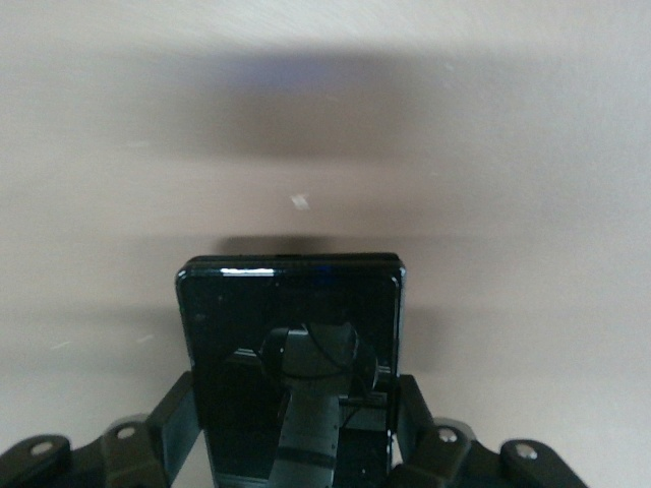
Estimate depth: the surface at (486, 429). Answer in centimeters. 19.5 cm
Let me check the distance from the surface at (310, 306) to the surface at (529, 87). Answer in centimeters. 10.2 cm
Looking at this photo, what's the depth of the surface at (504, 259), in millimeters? 157 mm
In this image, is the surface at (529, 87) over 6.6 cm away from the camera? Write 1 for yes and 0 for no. 1
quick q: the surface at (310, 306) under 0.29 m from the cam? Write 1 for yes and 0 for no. 1
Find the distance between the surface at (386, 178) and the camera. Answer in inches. 5.6 in
